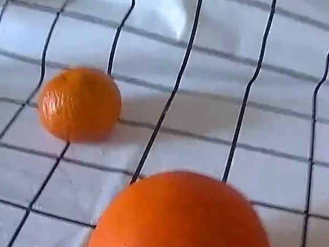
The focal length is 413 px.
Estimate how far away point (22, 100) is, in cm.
26.9
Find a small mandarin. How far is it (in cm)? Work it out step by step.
Location: (80, 104)
Opposite edges: (79, 67), (79, 143)
Span in pixels = 143 - 67 = 76 px
True span ~ 4.3 cm
Depth = focal length * true span / span in pixels = 413 * 4.3 / 76 = 23.4 cm
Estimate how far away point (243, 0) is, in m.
0.25
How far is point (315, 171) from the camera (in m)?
0.23
